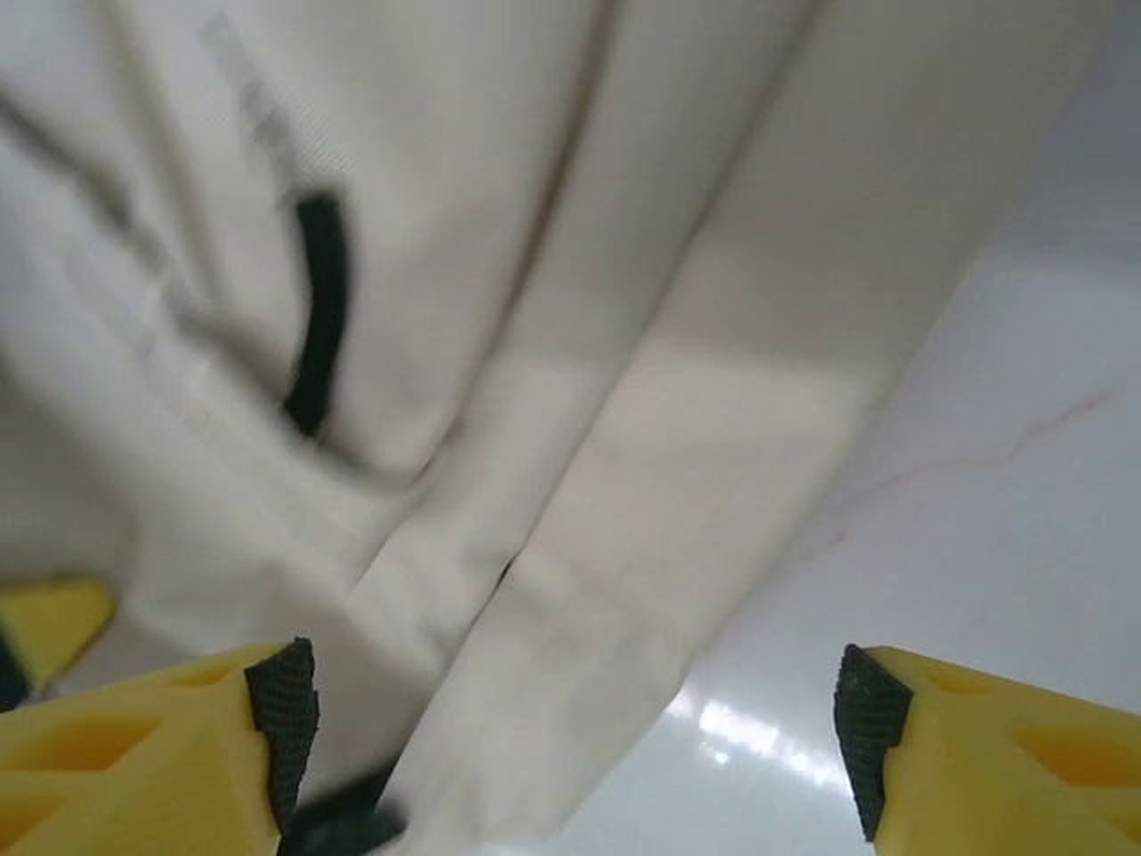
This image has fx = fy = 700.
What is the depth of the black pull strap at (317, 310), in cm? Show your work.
True size ≈ 5.3 cm
Opposite edges: (312, 436), (323, 192)
Size in the image = sqrt((323 - 312)^2 + (436 - 192)^2) = 244 px
Depth = focal length * true size / size in the image = 700 * 5.3 / 244 = 15.2 cm
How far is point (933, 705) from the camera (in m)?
0.072
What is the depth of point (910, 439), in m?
0.169
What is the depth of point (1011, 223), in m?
0.154
